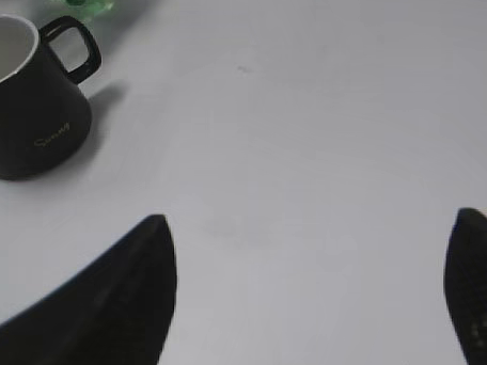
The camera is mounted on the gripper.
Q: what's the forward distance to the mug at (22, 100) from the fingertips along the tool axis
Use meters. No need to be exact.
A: Something like 0.23 meters.
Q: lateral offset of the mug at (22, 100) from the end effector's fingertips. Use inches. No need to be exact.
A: 7 inches to the left.
